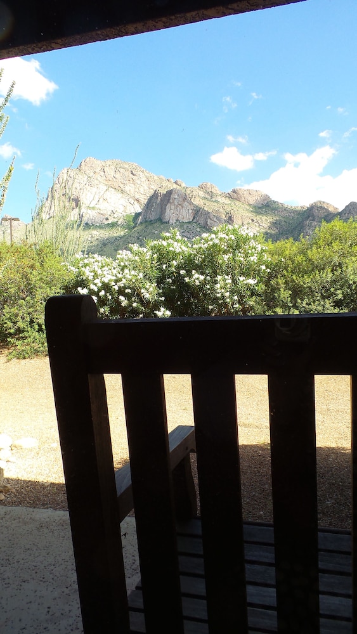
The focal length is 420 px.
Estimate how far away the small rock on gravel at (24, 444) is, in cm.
396.6
